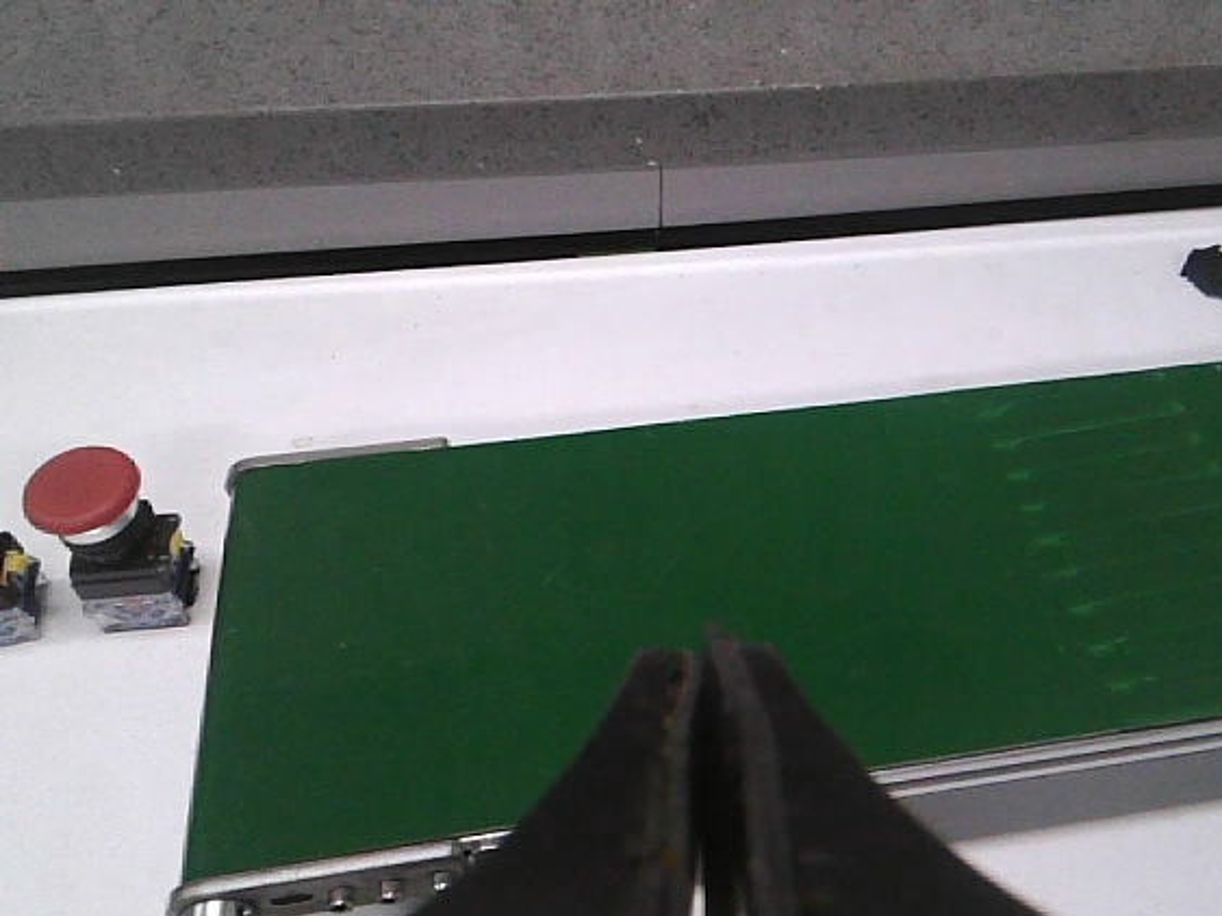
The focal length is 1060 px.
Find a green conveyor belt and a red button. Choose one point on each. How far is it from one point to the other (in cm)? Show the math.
Green conveyor belt: pixel (1034, 563), depth: about 37.1 cm
Red button: pixel (79, 489), depth: about 37.7 cm
Offset across the image: about 33.5 cm
Depth offset = 37.7 - 37.1 = 0.6 cm
Straight-line distance = sqrt(offset across the image^2 + depth offset^2) = sqrt(33.5^2 + 0.6^2) = 33.5 cm
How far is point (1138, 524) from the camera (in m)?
0.38
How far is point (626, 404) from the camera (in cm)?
50.6
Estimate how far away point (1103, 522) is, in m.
0.38
